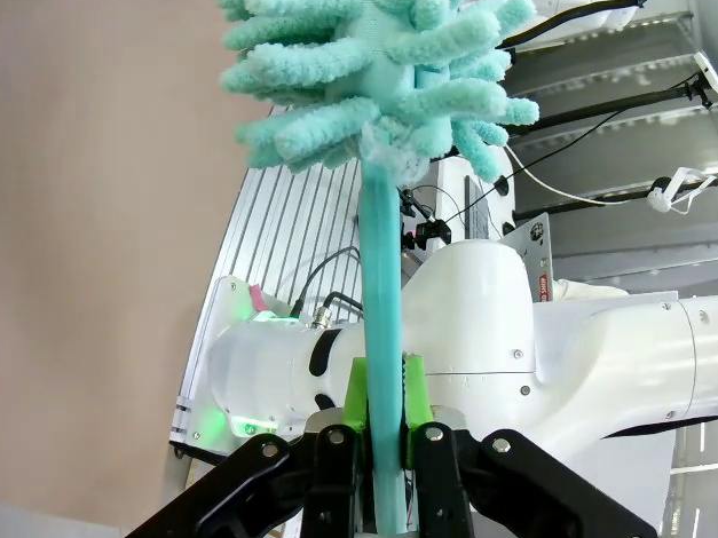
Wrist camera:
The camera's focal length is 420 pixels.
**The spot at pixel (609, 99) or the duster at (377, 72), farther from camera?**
The spot at pixel (609, 99)

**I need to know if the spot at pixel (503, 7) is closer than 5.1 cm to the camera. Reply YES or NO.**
NO

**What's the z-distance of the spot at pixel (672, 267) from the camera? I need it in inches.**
87.3 in

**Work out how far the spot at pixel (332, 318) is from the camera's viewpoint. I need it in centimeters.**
71.9 cm

